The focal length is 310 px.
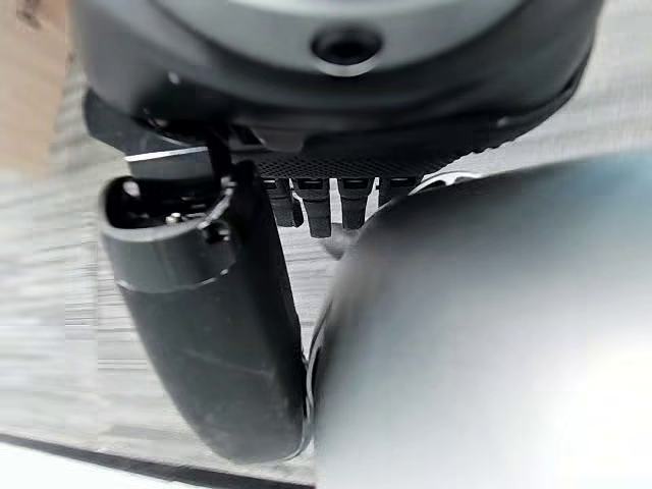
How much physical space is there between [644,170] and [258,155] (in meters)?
0.084

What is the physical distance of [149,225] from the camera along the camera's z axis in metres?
0.060

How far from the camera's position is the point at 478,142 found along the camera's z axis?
65 mm

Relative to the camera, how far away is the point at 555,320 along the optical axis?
0.060m

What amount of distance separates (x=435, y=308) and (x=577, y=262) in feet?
0.096

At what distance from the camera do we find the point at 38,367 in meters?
0.962

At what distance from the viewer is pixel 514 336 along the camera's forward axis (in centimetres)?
6.2

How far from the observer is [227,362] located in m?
0.068

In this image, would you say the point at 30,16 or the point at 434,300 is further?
the point at 30,16

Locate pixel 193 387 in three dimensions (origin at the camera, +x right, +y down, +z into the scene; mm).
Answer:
(-30, 30, 71)

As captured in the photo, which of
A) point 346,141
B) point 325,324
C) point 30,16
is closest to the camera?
point 346,141

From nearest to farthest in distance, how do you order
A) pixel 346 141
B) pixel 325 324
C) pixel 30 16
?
pixel 346 141
pixel 325 324
pixel 30 16

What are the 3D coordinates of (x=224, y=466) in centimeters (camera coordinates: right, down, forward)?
(-21.7, 45.7, 66.8)

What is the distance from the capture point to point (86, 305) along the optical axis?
2.861 ft

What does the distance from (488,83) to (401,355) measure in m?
0.055

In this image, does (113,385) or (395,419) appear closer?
(395,419)

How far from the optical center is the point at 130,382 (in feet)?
2.585

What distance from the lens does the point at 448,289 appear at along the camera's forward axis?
0.072 metres

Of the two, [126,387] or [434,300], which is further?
[126,387]

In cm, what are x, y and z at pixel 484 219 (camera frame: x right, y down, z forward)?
(3.9, -0.9, 7.6)

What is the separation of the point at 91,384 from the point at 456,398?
1.088 meters

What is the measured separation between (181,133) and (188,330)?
38 millimetres

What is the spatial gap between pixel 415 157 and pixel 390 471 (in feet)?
0.218
